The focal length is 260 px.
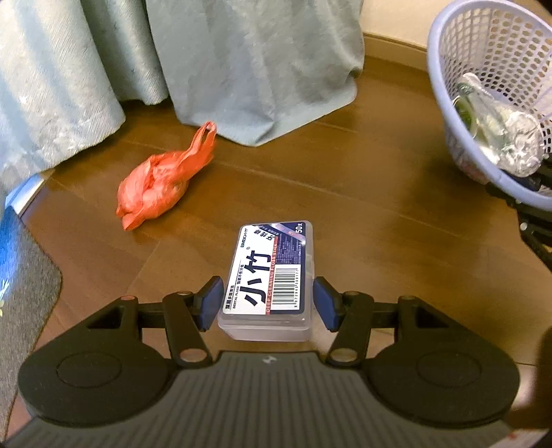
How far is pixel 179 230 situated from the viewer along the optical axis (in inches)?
11.39

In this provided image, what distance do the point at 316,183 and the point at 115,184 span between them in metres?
0.303

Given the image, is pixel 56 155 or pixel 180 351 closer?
pixel 180 351

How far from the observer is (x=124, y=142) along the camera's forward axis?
0.416 meters

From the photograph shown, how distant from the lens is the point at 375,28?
52.3 centimetres

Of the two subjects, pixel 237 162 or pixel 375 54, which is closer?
pixel 237 162

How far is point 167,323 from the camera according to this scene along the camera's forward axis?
2.91 inches

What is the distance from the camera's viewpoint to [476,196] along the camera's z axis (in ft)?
0.932

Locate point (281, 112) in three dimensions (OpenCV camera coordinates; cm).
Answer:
(1.4, -16.1, 37.2)

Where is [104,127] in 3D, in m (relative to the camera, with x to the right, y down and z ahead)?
(-0.305, -0.165, 0.377)

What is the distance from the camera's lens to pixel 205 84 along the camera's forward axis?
0.349 meters

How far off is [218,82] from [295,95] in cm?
12.2

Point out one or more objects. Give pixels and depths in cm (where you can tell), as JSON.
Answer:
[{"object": "grey mat", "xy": [23, 293]}, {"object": "clear plastic floss box", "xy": [272, 272]}, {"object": "crumpled red plastic bag", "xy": [159, 179], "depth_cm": 27.4}]

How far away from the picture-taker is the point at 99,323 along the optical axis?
2.74 inches

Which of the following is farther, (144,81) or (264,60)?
(144,81)

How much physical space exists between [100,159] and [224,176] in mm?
270

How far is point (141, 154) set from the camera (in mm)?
386

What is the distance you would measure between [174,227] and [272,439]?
0.285 metres
